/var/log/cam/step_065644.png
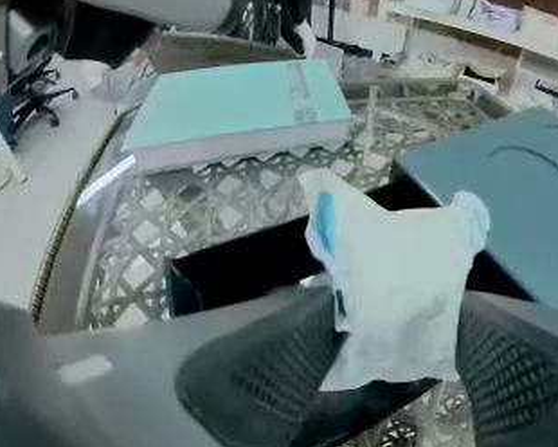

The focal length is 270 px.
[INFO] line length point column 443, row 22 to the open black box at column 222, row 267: 153.5 cm
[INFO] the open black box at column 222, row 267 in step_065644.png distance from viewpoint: 19.8 cm
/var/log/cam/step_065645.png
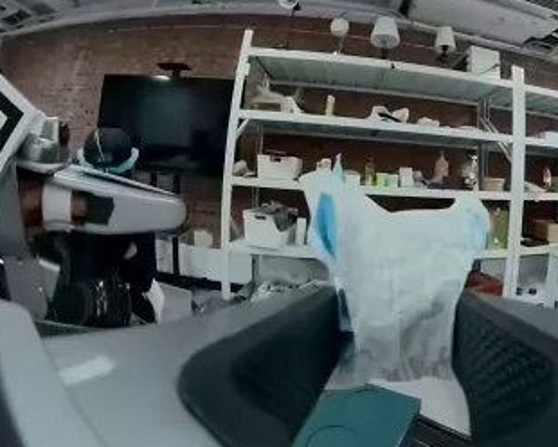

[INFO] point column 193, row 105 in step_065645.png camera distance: 191.7 cm
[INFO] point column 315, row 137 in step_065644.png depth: 29.8 cm
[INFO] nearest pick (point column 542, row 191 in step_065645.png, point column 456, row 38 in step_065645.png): point column 542, row 191 in step_065645.png
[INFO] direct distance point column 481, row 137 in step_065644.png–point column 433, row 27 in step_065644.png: 198.2 cm
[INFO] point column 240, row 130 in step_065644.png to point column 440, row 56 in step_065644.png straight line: 161.7 cm
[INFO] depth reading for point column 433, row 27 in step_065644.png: 138.9 cm
